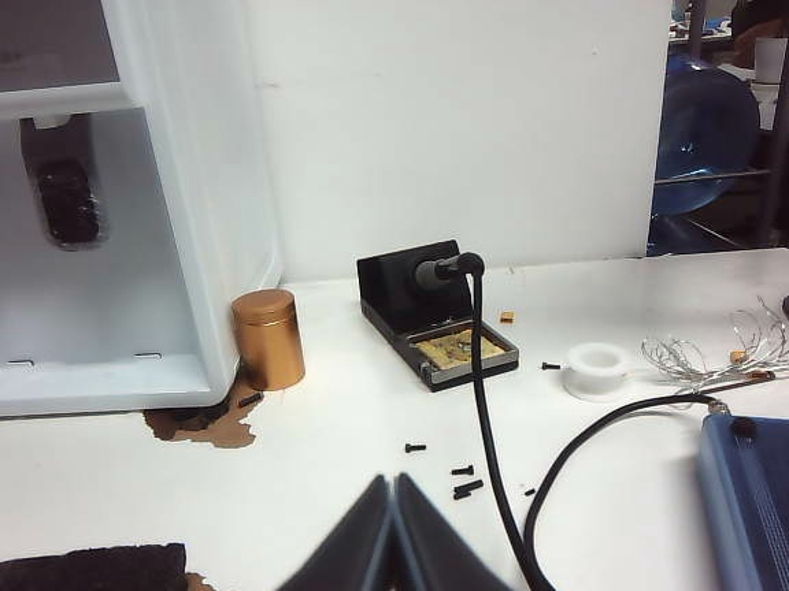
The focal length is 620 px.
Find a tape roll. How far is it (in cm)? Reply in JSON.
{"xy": [596, 370], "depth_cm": 42.7}
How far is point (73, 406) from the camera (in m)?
0.452
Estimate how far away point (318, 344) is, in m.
0.531
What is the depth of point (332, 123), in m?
0.601
